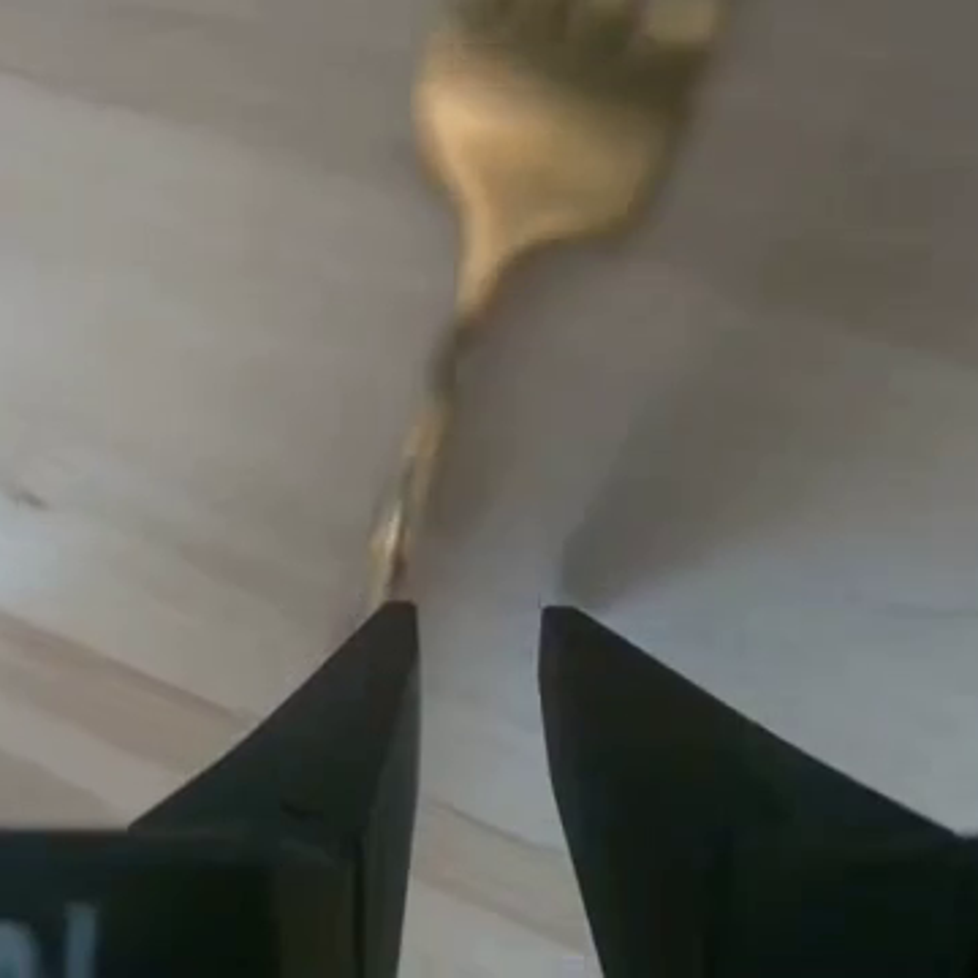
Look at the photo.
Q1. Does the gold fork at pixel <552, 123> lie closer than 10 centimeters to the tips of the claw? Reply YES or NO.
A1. YES.

